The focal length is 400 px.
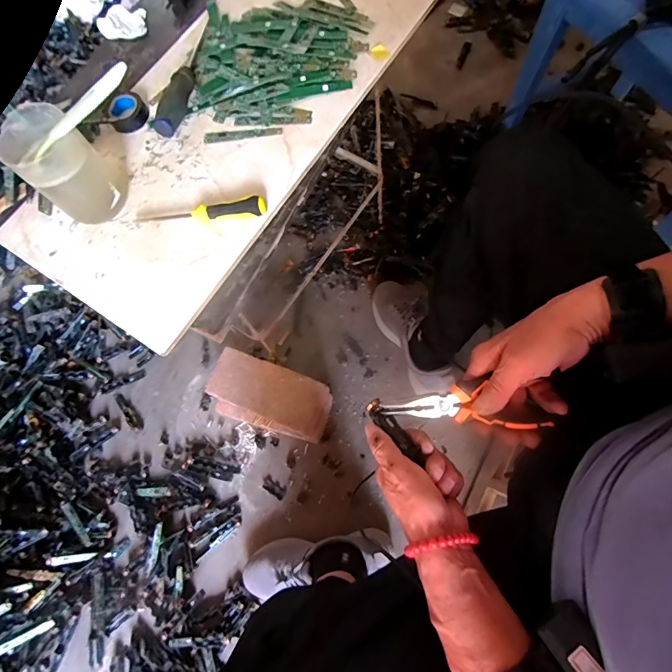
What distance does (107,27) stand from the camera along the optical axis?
579 mm

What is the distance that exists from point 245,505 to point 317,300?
1.447 ft

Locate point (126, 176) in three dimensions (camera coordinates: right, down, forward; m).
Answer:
(-0.257, -0.196, 0.495)

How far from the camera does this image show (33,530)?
2.413ft

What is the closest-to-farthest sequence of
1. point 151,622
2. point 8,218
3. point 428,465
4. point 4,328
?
point 428,465 < point 8,218 < point 151,622 < point 4,328

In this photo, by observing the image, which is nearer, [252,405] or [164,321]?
[164,321]

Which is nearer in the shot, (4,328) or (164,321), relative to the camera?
(164,321)

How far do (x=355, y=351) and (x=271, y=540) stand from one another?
394mm

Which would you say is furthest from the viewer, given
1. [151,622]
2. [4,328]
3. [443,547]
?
[4,328]

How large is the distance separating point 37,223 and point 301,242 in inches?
21.47

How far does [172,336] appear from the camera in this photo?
1.362 ft

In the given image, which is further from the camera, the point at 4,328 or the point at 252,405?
the point at 4,328

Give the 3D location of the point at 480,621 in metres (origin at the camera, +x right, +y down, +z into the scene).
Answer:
(0.103, 0.203, 0.286)

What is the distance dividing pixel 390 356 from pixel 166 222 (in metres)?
0.509

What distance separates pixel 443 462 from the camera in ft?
1.178

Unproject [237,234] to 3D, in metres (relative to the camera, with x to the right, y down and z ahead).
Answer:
(-0.110, -0.113, 0.450)

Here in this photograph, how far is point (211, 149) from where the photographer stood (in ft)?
1.621

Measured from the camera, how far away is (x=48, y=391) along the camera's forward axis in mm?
847

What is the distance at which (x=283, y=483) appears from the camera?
772mm

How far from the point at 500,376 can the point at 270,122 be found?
399 millimetres

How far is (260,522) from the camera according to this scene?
75.7 cm

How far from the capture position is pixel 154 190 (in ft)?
1.583

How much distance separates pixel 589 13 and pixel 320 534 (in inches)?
35.38
